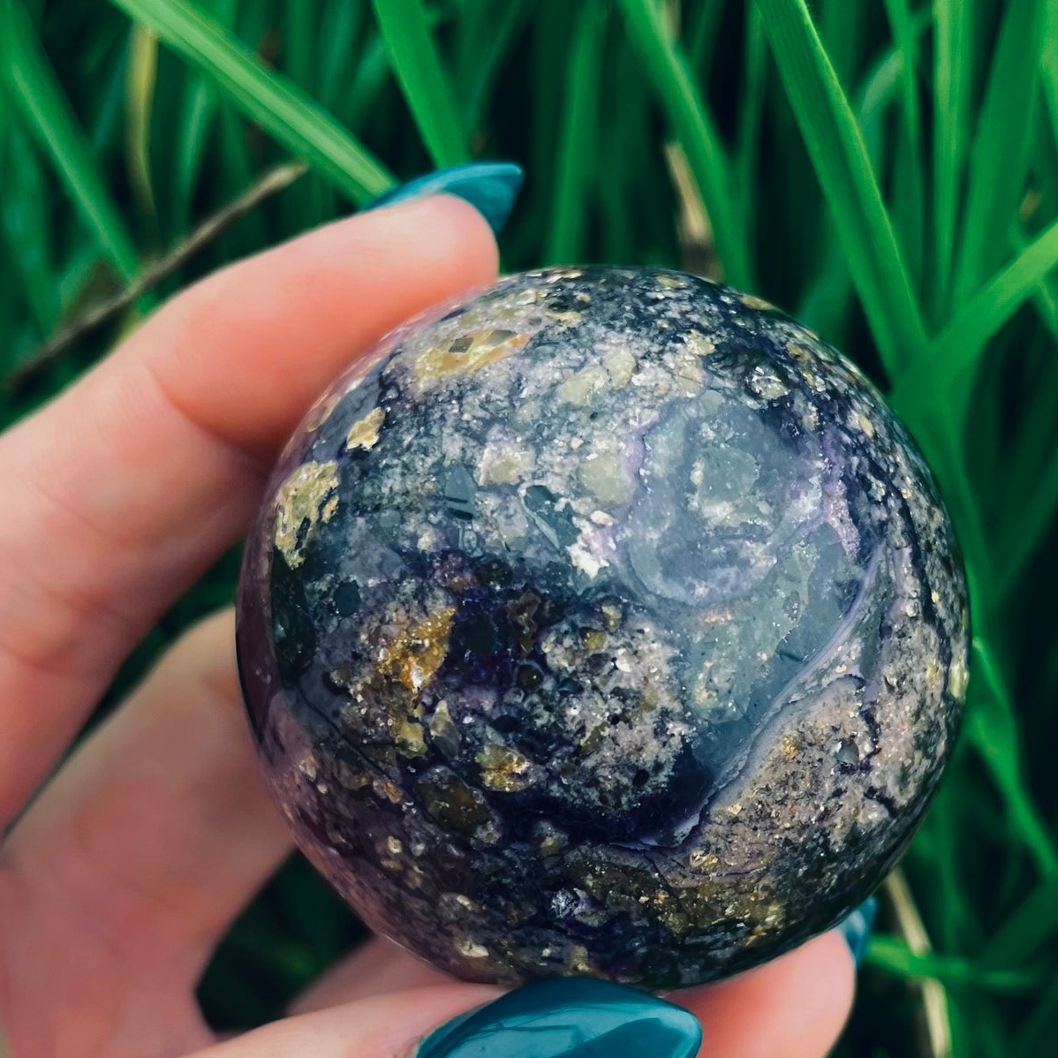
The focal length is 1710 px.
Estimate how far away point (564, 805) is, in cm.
13.8
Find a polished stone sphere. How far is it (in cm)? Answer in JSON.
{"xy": [600, 634], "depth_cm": 13.5}
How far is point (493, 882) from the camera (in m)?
0.14
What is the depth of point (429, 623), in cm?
13.8
